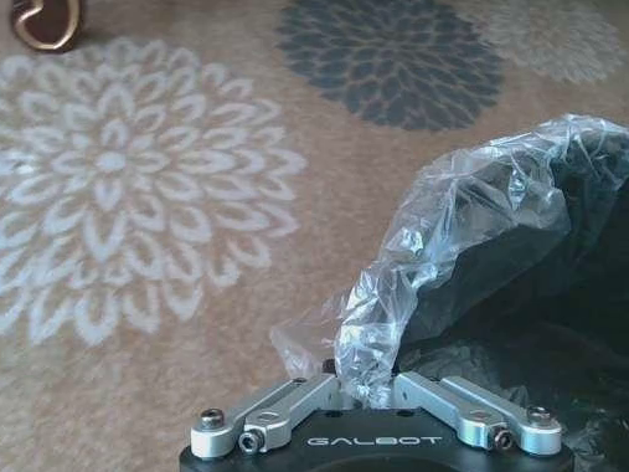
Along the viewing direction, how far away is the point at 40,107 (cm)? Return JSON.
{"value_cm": 60.4}

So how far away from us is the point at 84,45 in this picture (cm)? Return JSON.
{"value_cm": 67.3}

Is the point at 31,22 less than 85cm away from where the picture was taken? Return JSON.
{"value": true}

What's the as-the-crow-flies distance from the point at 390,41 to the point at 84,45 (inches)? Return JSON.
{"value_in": 17.7}

